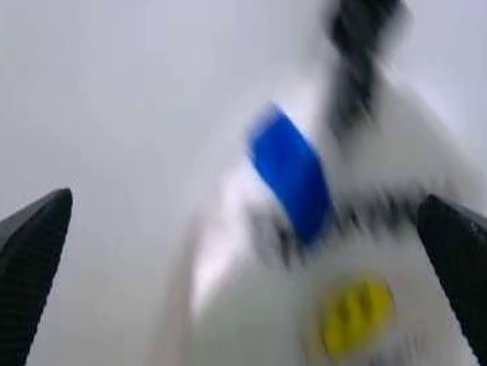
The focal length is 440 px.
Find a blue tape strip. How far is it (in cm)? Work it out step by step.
Position in the image: (286, 161)
Opposite edges: (271, 188), (319, 158)
Span in pixels = √((319 - 271)² + (188 - 158)²) = 57 px
Physical span ≈ 5.1 cm
Distance = focal length × physical span / span in pixels = 440 × 5.1 / 57 = 39.4 cm
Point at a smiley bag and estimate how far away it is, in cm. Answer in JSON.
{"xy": [325, 342], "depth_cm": 44.4}
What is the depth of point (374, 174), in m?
0.455
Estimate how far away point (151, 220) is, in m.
0.405
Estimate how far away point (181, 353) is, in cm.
43.7
